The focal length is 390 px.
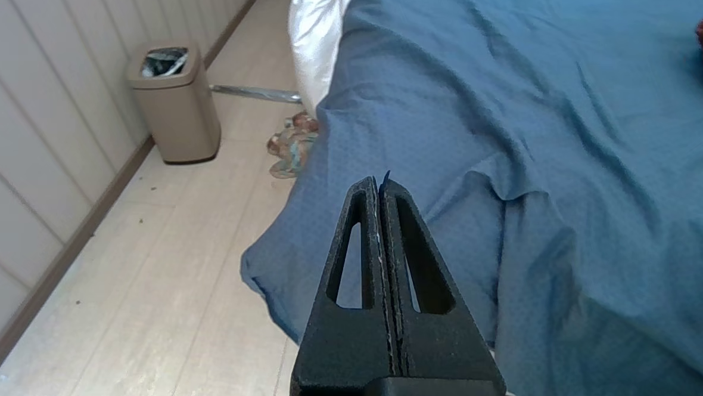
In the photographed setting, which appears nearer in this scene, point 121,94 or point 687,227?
point 687,227

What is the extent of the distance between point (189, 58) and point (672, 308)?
1159 mm

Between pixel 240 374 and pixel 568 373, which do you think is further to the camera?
pixel 240 374

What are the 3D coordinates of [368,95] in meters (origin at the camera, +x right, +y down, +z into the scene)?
(0.016, -0.097, 0.365)

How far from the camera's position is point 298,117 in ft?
4.325

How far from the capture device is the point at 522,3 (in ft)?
1.723

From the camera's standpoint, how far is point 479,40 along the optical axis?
46.0 cm

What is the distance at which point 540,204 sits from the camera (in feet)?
0.987

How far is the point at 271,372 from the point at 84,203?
2.160ft

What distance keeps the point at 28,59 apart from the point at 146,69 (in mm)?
304

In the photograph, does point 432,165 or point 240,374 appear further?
point 240,374

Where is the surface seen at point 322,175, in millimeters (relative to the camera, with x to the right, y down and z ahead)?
(-24, -19, 319)

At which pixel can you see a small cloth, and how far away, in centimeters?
[291,145], 125.2 centimeters

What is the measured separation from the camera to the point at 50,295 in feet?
3.078

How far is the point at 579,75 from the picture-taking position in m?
0.420

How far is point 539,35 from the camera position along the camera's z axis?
0.468 metres

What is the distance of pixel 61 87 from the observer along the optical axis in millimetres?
866

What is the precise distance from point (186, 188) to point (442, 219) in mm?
1046
